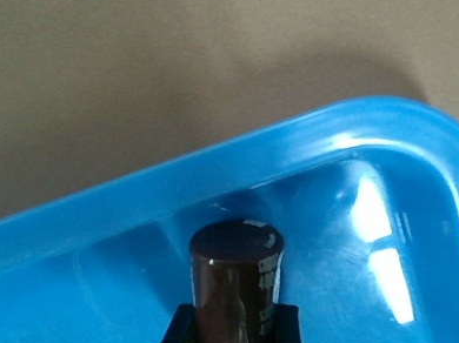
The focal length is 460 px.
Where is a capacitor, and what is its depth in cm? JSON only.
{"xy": [235, 318], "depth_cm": 13.3}
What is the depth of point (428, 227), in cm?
14.4
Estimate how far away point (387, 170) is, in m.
0.144
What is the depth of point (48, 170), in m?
0.151
